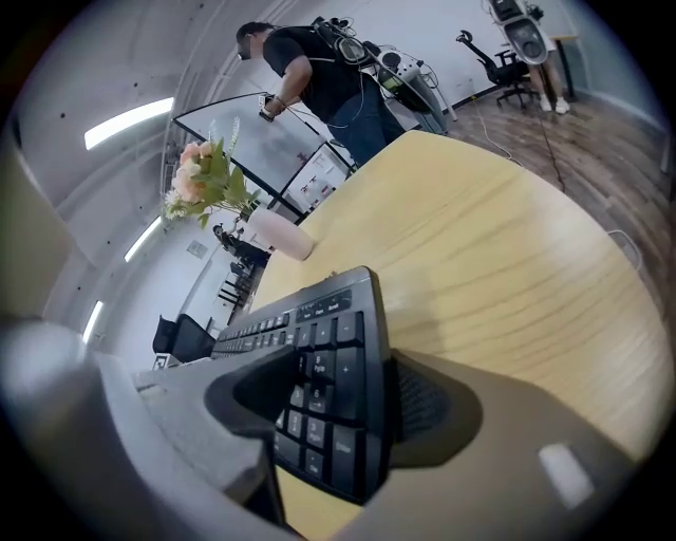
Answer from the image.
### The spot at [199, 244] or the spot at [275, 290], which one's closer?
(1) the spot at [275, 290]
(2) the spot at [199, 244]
1

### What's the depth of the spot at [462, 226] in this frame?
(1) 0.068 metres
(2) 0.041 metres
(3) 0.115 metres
3

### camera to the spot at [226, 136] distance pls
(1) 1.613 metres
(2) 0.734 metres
2

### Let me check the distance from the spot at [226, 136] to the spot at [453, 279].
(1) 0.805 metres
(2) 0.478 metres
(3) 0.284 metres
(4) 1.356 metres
4

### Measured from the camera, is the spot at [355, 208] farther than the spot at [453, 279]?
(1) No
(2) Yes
2

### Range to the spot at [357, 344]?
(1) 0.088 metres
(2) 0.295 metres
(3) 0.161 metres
1

